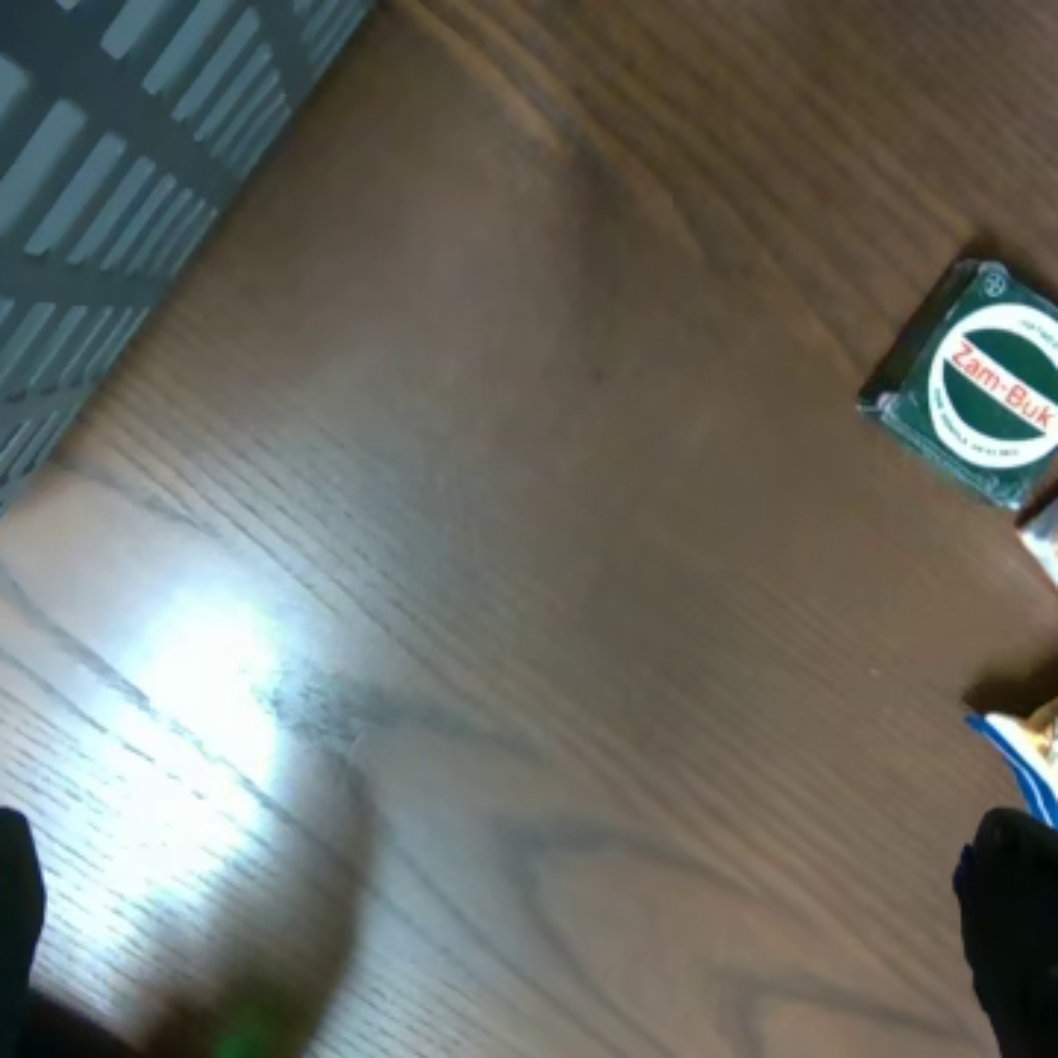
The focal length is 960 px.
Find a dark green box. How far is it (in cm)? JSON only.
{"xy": [985, 386], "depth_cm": 32.7}
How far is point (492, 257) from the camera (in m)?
0.337
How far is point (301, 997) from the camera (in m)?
0.374
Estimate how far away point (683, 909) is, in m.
0.376
